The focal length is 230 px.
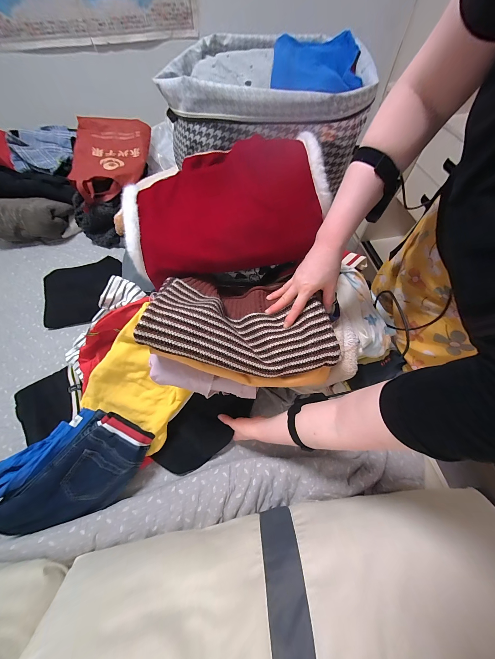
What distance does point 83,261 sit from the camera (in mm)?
1021

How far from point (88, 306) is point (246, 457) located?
2.663 feet

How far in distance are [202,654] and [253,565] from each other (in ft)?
0.392

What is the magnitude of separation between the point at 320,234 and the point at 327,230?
0.65 inches

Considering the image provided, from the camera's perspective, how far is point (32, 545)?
50.0cm

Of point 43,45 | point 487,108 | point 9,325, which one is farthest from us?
point 43,45

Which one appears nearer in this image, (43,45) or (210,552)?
(210,552)

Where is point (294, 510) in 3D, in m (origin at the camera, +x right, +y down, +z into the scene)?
(0.105, 0.406, 0.506)

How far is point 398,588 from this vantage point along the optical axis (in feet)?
1.171

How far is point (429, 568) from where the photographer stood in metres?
0.364

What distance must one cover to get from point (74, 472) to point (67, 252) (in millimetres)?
989

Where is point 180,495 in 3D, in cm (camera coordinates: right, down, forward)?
(-16.9, 41.8, 56.8)

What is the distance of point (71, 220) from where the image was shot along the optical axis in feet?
3.537

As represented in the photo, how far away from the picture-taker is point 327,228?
0.378 m

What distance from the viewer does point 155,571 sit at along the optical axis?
434mm

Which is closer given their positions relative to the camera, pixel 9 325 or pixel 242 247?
pixel 242 247

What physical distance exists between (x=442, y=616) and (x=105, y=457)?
2.158 feet

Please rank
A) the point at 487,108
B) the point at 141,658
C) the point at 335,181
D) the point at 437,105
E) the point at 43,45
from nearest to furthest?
1. the point at 487,108
2. the point at 437,105
3. the point at 141,658
4. the point at 335,181
5. the point at 43,45

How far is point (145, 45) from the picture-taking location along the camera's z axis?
4.884 feet

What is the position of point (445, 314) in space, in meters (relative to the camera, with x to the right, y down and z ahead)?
(0.436, -0.032, 0.497)

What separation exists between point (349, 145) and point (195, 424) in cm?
80.9

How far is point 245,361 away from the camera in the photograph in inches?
16.04
